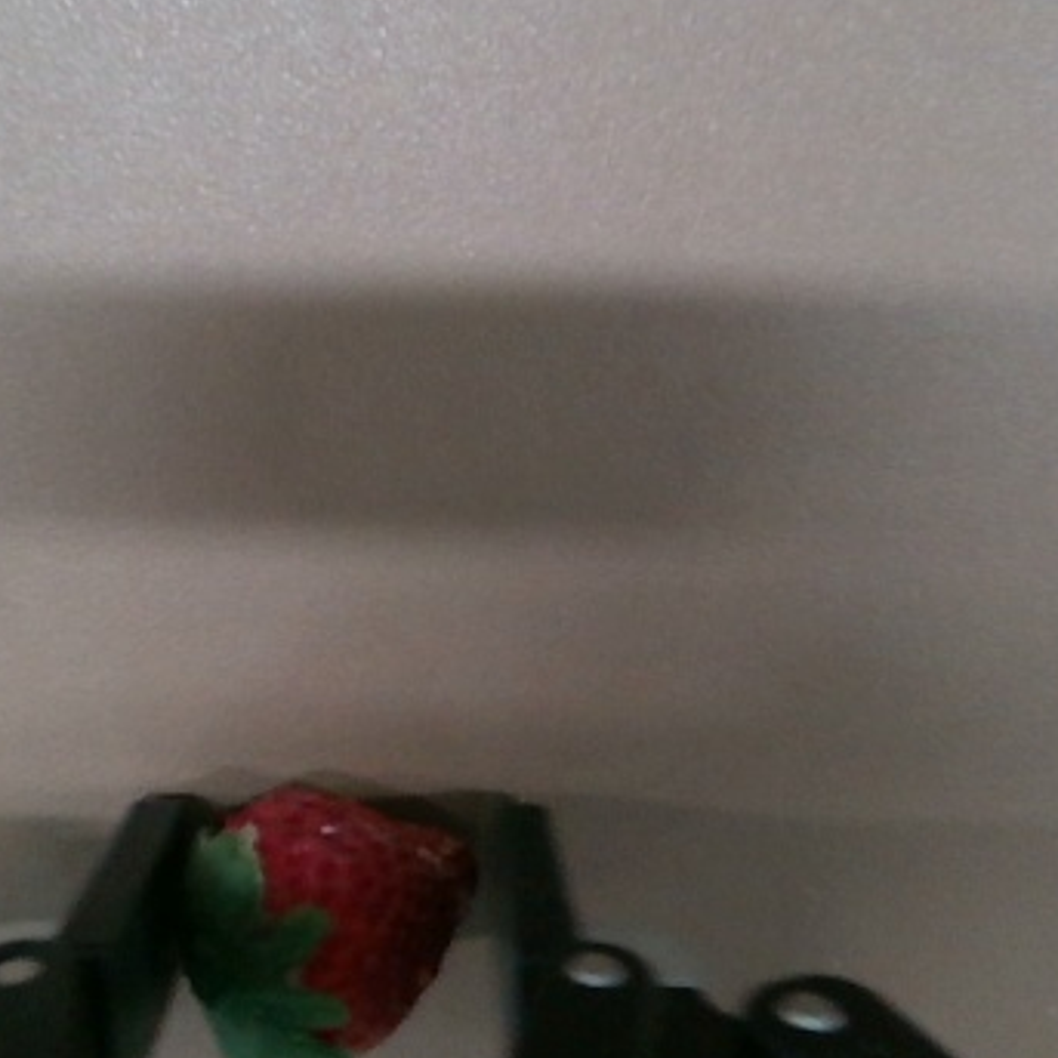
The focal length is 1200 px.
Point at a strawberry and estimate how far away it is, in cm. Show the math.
Location: (328, 902)
Opposite edges: (187, 898), (433, 980)
Size in pixels = sqrt((433 - 187)^2 + (980 - 898)^2) = 259 px
Physical size: about 3.1 cm
Distance = focal length * physical size / size in pixels = 1200 * 3.1 / 259 = 14.4 cm
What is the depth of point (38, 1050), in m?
0.101
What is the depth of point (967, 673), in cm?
15.0
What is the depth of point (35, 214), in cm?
13.7
